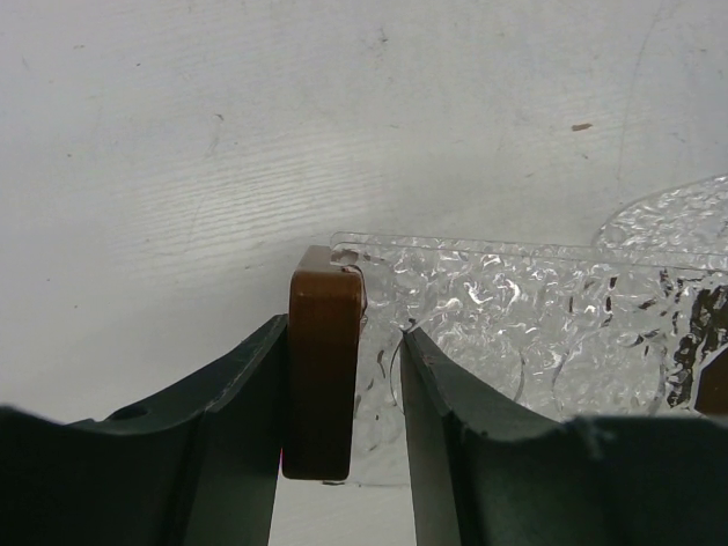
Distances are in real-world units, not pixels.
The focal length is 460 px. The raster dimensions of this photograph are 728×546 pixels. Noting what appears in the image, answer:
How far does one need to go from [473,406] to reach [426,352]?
0.032 m

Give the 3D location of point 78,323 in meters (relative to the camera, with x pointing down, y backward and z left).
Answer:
(0.026, -0.231, 0.147)

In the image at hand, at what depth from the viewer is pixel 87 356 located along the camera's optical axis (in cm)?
23.3

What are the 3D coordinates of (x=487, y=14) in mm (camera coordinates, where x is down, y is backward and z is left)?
(-143, -250, -68)

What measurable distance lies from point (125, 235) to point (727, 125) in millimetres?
354

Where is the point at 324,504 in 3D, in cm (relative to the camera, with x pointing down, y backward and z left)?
(13.3, -25.8, 2.3)

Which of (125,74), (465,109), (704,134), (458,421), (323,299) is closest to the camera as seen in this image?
(458,421)

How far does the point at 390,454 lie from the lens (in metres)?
0.226

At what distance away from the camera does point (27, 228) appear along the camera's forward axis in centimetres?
22.4

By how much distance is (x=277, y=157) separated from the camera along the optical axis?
0.239 m

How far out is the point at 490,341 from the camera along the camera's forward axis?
0.212m

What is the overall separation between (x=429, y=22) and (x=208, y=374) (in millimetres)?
228

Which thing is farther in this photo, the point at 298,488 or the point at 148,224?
the point at 298,488

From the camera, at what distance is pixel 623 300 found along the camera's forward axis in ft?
0.708

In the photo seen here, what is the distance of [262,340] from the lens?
4.64 inches

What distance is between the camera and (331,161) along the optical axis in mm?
244

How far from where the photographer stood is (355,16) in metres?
0.240

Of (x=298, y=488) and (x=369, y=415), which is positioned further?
(x=298, y=488)

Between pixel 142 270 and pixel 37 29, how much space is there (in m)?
0.125

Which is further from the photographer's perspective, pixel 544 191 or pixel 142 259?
pixel 544 191

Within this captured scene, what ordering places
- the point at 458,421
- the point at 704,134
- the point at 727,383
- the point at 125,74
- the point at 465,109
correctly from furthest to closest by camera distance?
the point at 704,134, the point at 465,109, the point at 125,74, the point at 727,383, the point at 458,421

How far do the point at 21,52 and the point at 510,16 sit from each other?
253mm

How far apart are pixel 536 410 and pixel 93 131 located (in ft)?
0.849
